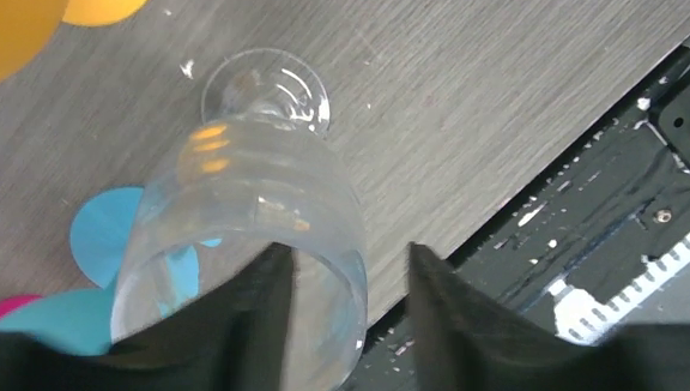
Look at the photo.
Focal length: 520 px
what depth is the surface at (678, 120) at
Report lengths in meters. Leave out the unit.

0.297

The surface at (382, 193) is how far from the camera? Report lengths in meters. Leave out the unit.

0.306

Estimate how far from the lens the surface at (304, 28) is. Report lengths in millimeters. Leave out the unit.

261

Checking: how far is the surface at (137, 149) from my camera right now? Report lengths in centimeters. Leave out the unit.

28.0

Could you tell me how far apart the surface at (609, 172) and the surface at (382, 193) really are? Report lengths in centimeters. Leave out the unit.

14.2

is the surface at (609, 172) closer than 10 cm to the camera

no

